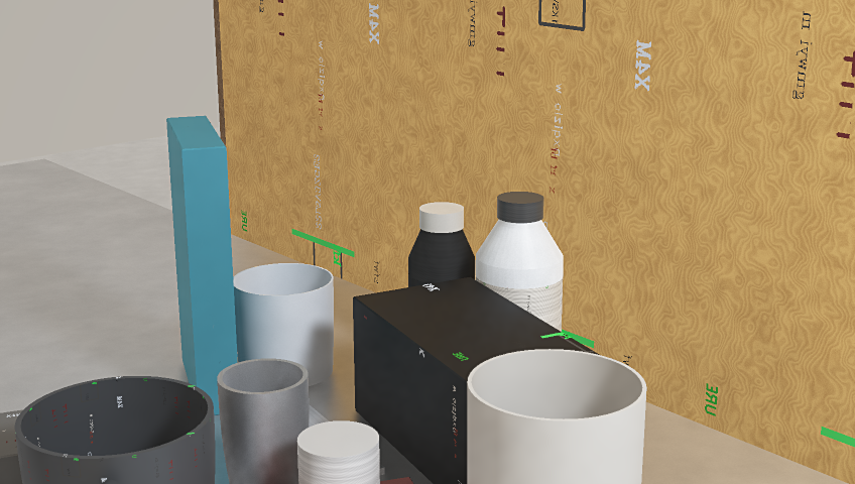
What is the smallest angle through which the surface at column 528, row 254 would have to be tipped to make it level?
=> Around 59 degrees.
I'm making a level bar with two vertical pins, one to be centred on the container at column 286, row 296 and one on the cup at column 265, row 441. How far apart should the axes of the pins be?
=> Around 177 millimeters.
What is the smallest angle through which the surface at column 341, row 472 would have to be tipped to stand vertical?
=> Around 0 degrees.
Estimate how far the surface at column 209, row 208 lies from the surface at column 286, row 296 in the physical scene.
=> Around 90 millimeters.
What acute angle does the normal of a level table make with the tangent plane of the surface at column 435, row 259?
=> Around 23 degrees.
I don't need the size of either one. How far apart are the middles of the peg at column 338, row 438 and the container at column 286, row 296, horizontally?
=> Around 233 millimeters.
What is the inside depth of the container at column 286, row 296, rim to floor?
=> Around 60 millimeters.
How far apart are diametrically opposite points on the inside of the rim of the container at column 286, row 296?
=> Around 66 millimeters.
